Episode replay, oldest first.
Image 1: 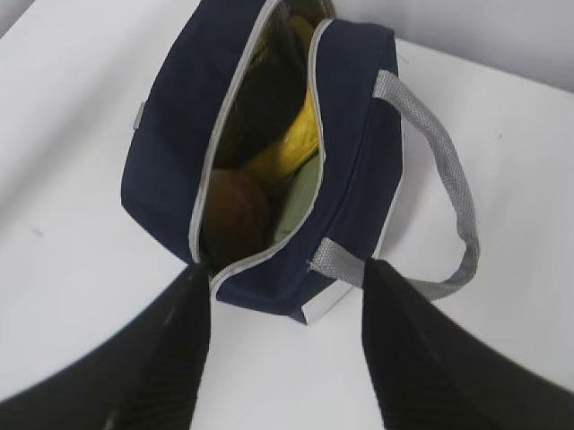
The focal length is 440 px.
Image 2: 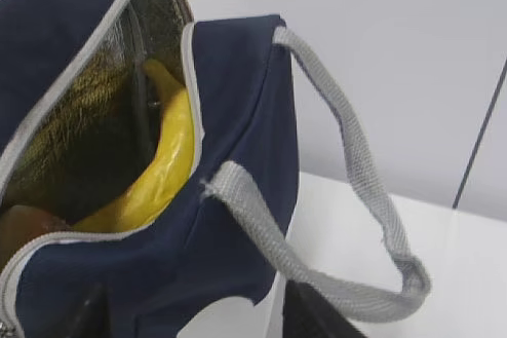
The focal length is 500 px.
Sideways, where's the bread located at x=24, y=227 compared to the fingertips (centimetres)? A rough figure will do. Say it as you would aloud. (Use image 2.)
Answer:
Left nine centimetres.
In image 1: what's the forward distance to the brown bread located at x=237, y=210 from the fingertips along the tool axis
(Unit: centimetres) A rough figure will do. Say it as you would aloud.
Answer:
Twenty-seven centimetres.
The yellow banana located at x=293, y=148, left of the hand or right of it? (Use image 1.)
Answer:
Right.
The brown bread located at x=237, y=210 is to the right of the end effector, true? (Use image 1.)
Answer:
No.
